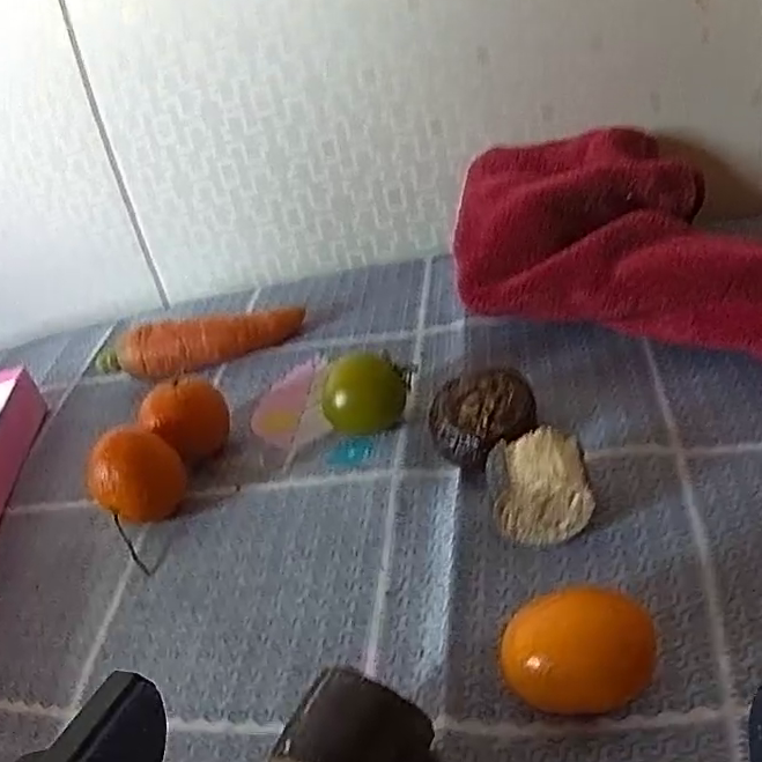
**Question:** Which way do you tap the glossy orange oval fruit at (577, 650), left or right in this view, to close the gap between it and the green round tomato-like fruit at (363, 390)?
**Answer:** left

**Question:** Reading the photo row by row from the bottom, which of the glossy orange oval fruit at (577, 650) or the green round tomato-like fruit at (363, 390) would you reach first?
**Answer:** the glossy orange oval fruit

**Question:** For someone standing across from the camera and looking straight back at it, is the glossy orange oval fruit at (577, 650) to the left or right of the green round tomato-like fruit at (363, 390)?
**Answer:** left

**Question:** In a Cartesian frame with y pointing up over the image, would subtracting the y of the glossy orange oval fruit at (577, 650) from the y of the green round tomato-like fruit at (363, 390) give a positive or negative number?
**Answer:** positive

